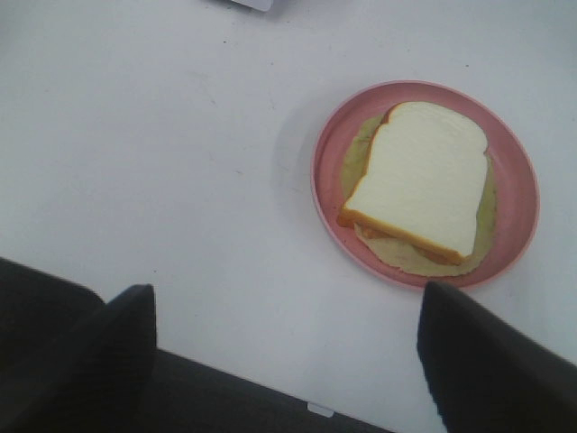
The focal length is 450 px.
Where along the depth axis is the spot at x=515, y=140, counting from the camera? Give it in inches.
16.8
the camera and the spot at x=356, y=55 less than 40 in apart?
yes
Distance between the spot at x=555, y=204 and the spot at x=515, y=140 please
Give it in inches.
3.1
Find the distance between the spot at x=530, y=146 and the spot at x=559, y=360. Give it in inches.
17.4
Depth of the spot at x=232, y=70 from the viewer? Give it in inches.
18.3
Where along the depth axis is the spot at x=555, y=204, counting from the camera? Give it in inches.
17.5
